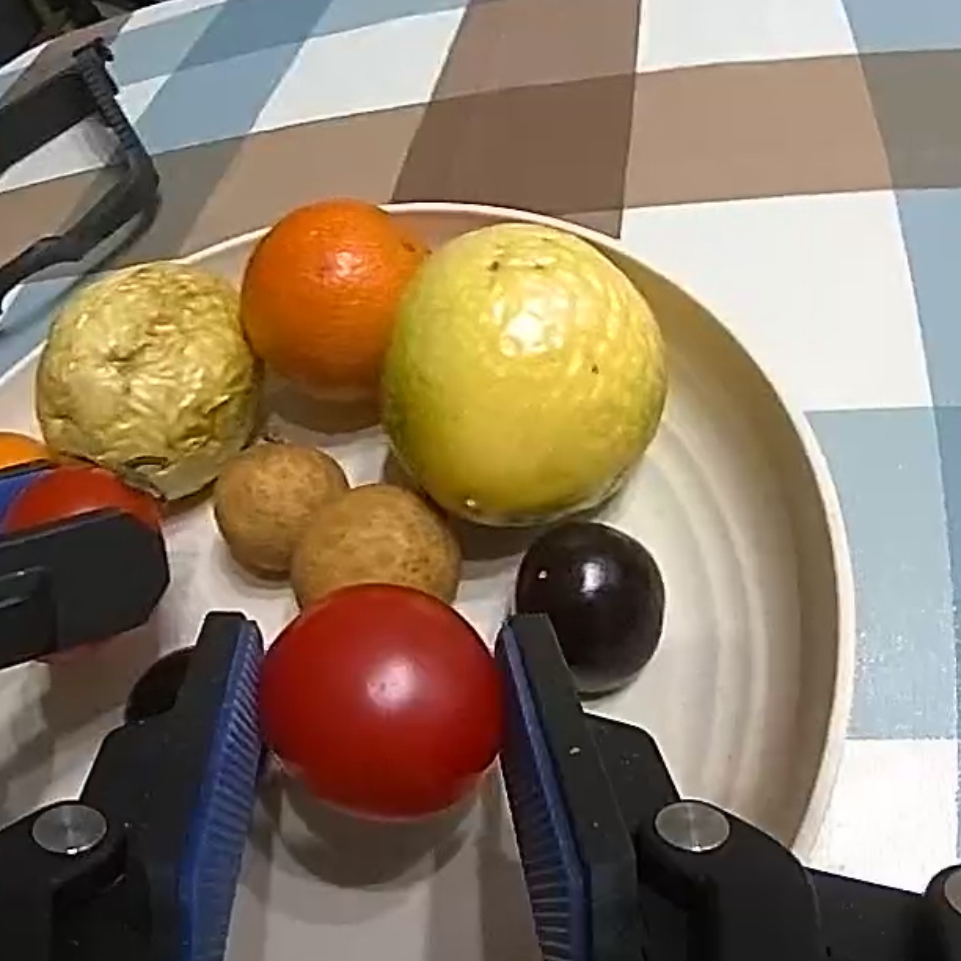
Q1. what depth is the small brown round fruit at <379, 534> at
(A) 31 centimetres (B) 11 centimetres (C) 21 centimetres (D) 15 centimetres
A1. D

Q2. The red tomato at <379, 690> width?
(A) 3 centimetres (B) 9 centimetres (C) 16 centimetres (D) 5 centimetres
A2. A

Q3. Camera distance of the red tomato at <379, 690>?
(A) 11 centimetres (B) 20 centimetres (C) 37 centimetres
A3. A

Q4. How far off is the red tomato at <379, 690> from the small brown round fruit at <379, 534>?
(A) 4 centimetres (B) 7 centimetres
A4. A

